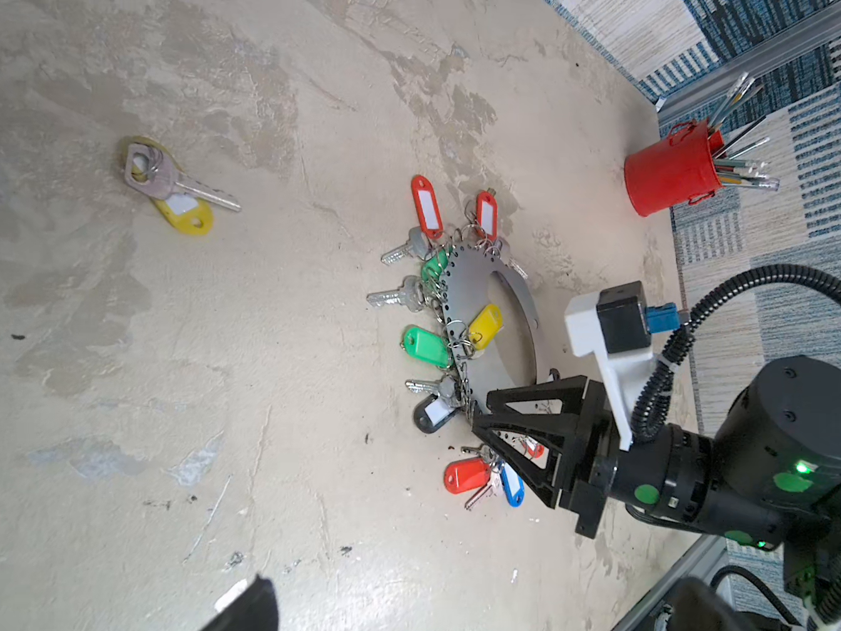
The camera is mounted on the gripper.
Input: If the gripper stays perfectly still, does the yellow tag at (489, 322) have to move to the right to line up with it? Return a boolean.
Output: false
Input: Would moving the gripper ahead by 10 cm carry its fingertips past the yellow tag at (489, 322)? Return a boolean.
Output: false
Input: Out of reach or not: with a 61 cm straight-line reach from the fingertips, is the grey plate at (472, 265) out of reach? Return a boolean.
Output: false
